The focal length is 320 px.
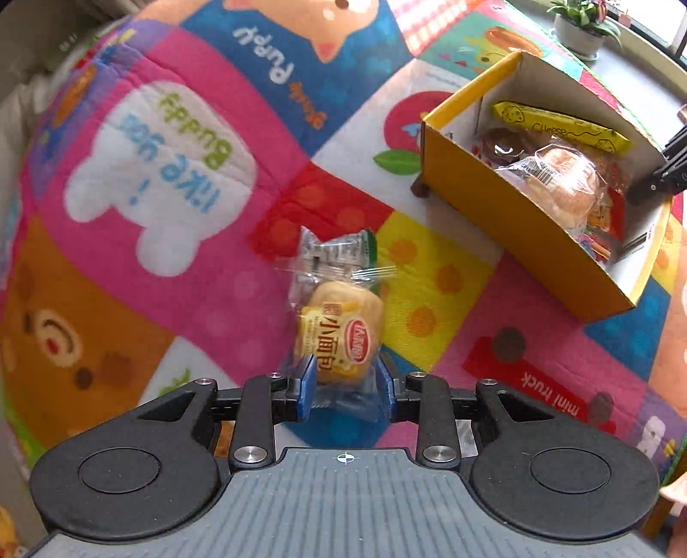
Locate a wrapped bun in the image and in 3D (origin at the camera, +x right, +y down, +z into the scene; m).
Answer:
(339,331), at (-0.004, 0.029, 0.199)

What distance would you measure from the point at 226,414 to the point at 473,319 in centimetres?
19.3

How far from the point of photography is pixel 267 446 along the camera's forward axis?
65 millimetres

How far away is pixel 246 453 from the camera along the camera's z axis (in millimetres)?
62

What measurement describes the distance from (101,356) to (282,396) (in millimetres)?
223

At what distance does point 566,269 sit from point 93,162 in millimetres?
351

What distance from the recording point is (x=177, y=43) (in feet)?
0.581

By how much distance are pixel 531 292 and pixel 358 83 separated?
0.844 feet

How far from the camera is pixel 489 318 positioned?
0.226m

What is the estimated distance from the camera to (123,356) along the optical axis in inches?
8.87

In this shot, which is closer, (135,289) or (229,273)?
(135,289)

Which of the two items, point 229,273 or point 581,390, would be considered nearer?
point 581,390

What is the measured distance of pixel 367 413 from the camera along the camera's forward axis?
0.223 metres

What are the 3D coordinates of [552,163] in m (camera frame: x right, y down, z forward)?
(0.148, -0.087, 0.184)

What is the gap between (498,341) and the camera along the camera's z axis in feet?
0.720

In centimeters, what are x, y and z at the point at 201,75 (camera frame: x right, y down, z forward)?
(-11.4, -16.2, 19.2)

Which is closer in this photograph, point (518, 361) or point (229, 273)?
point (518, 361)

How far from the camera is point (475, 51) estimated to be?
309mm
